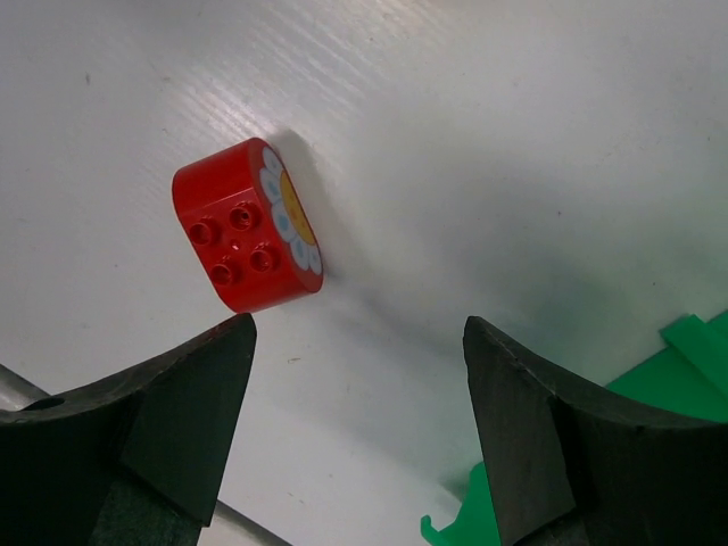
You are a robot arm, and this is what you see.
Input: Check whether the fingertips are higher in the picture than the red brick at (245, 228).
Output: no
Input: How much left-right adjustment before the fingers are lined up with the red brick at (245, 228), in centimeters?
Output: left: 3.8
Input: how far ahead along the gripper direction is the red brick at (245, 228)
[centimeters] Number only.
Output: 2.7
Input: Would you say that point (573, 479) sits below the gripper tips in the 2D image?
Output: yes
